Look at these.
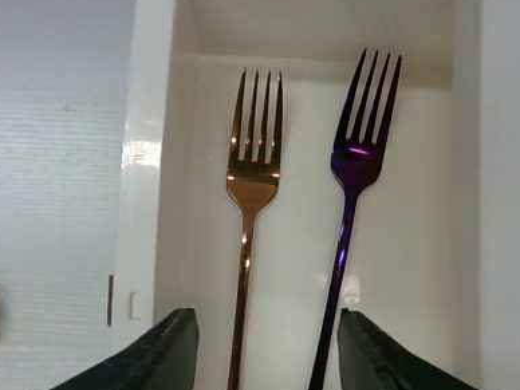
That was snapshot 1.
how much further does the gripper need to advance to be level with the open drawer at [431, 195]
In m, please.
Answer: 0.092
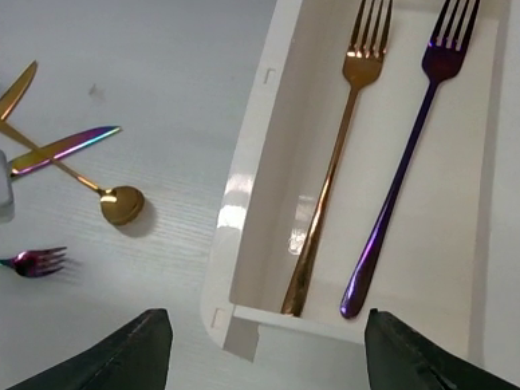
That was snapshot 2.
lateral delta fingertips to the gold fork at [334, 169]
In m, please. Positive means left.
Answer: -0.040
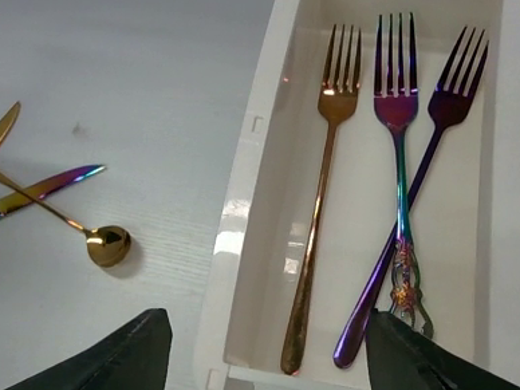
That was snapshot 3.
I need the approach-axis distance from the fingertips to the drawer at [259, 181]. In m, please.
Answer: 0.107
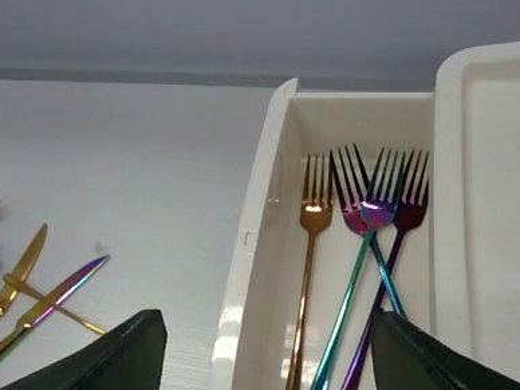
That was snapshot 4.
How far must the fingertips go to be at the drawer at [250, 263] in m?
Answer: 0.163
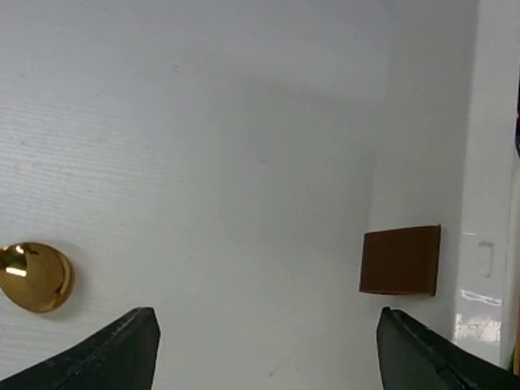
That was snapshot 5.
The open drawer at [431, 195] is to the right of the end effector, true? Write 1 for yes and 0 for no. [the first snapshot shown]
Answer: 1
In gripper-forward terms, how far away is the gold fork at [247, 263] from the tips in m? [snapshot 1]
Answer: 0.067
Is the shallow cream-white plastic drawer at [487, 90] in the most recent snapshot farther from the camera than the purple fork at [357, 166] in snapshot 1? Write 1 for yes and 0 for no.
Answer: 0
